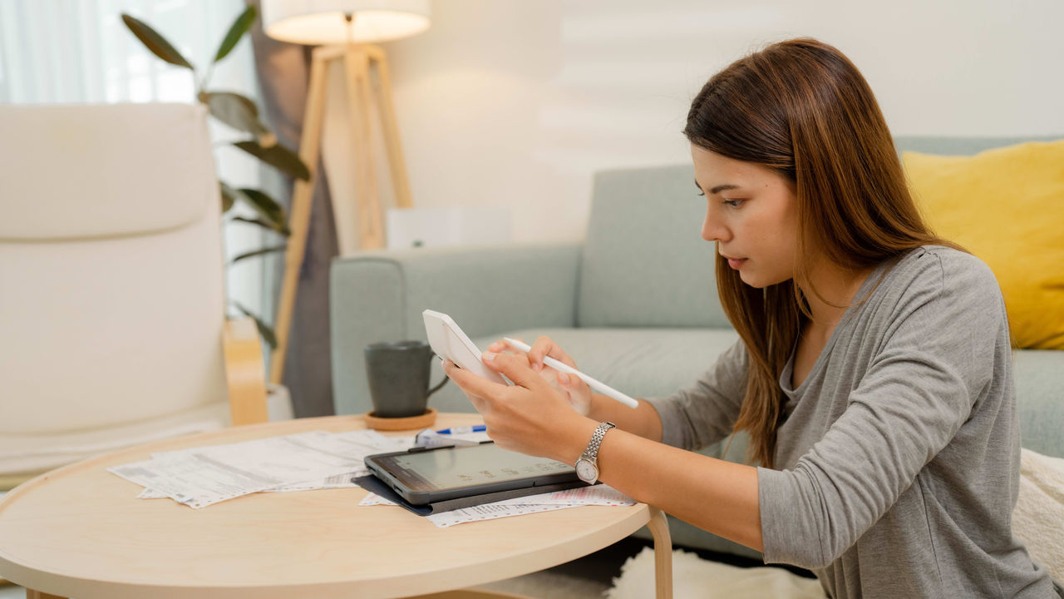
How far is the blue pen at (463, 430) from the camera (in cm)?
101.7
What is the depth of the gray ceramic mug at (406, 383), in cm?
106.2
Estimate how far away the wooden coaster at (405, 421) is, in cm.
106.2
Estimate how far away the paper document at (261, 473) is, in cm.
88.5
